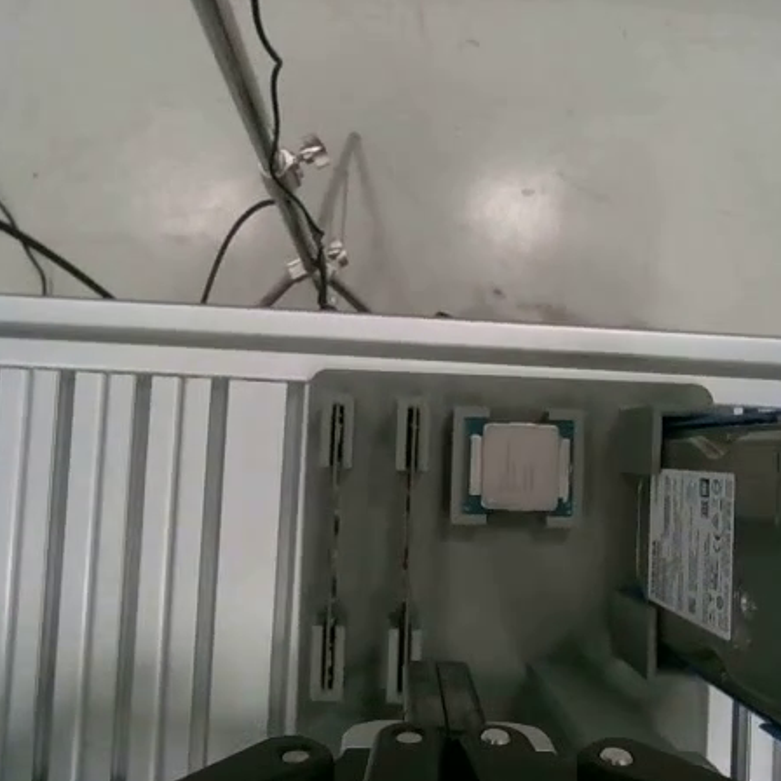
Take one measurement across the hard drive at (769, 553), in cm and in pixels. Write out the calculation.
Physical span ≈ 9.9 cm
Edges: (769, 422), (769, 719)
Apparent span = 719 - 422 = 297 px
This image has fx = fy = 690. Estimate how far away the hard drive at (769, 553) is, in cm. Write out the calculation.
Depth = focal length · physical span / apparent span = 690 · 9.9 / 297 = 23.0 cm
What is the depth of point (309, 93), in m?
1.247
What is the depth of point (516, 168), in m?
1.243
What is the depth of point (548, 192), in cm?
124.1
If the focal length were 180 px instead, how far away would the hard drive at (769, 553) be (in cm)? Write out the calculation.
Depth = focal length · physical span / apparent span = 180 · 9.9 / 297 = 6.0 cm
